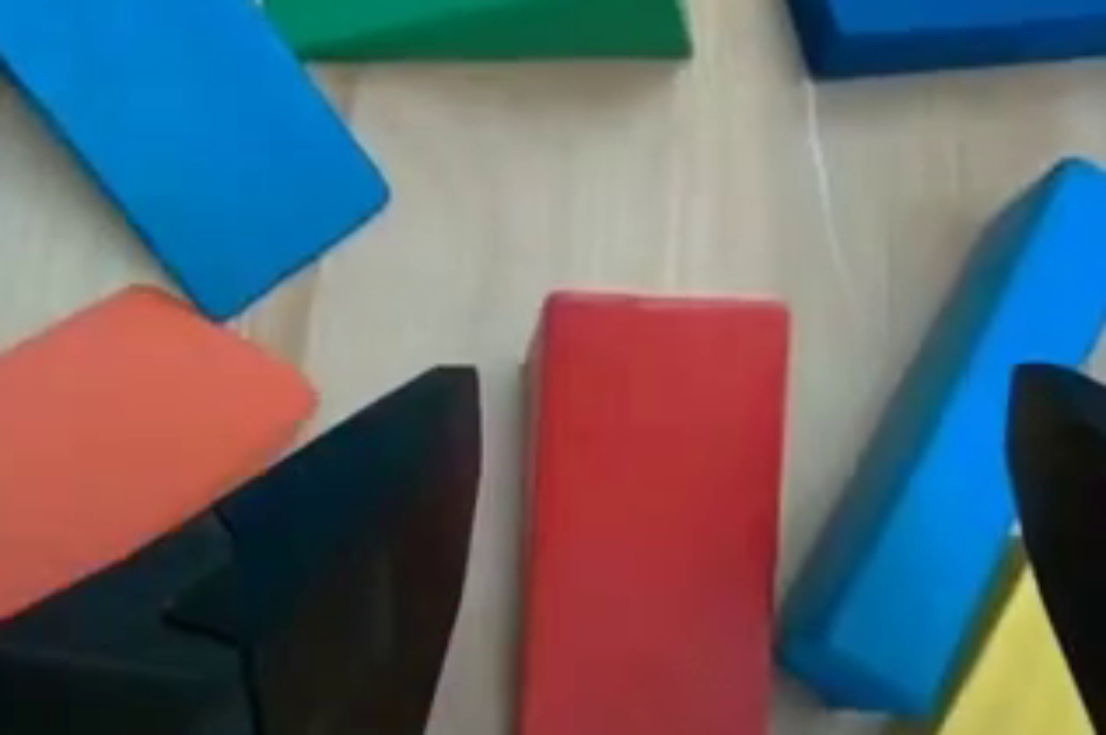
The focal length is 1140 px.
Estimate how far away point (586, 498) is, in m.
0.129
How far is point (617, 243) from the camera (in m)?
0.162
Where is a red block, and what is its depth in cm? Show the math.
Location: (656, 369)
Edges: (531, 566), (772, 573)
Size in pixels = √((772 - 531)² + (573 - 566)²) = 241 px
Physical size ≈ 2.8 cm
Distance = focal length × physical size / size in pixels = 1140 × 2.8 / 241 = 13.2 cm
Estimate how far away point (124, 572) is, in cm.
6.7
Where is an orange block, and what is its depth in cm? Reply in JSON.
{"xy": [50, 460], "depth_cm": 11.7}
